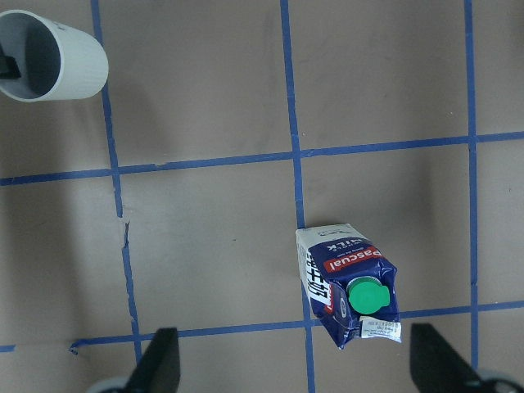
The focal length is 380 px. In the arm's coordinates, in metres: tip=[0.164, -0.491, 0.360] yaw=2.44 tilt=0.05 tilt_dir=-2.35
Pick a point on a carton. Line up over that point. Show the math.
Carton: pixel (348, 282)
Going straight down, the gripper lands at: (272, 222)
Error right in the picture ≈ 0.064 m
Error up in the picture ≈ -0.034 m
Picture right, in the arm's axes = (cos(yaw), sin(yaw)) = (cos(2.44), sin(2.44)) = (-0.764, 0.645)
Picture up, in the arm's axes = (-sin(yaw), cos(yaw)) = (-0.645, -0.764)
Move = error right × picture right + error up × picture up = 0.064 × (-0.764, 0.645) + (-0.034) × (-0.645, -0.764) = (-0.027, 0.067) m
Target = tip + move = (0.164, -0.491) + (-0.027, 0.067) = (0.137, -0.424) m
Distance to move = √((-0.027)² + 0.067²) = 0.072 m
Lined up to begin with (within 0.02 m)? 0.072 ≥ 0.02, so no
